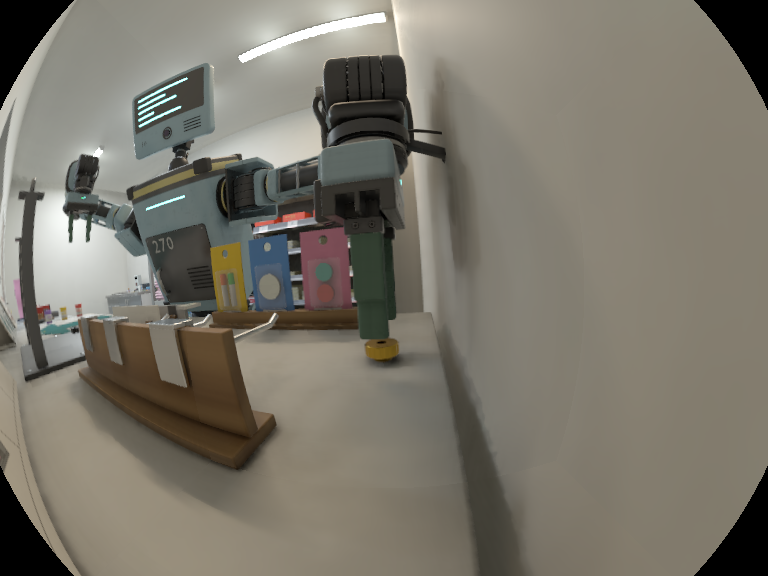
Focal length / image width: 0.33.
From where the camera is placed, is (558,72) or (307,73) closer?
(558,72)

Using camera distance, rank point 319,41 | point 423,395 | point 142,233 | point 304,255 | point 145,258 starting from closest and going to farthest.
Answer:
1. point 423,395
2. point 304,255
3. point 142,233
4. point 319,41
5. point 145,258

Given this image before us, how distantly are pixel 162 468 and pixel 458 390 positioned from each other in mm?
225

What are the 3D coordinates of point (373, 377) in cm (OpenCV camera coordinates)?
(-0.8, 6.5, 17.7)

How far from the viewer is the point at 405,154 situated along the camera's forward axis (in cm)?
18.2

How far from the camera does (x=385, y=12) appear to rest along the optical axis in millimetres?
1023

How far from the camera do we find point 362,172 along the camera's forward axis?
0.143 metres

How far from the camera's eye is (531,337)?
0.064 metres

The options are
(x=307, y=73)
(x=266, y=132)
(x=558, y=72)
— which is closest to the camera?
(x=558, y=72)

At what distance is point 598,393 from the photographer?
31 mm

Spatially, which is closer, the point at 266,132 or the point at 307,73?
the point at 307,73

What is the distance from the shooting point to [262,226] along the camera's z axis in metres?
2.070

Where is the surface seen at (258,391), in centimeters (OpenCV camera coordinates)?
(-8.8, 7.3, 15.5)

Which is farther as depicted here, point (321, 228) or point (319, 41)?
point (321, 228)

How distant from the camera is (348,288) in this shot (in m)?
0.330

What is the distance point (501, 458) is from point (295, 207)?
2.606 metres

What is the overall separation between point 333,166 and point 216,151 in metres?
3.602

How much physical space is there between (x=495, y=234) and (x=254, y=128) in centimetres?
338.7

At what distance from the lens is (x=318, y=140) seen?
2312 millimetres

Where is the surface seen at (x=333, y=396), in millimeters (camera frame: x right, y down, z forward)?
(-32, 69, 151)

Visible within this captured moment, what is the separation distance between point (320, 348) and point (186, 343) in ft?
0.535

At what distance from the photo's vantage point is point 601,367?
3.2 centimetres

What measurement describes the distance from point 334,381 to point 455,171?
0.570 ft
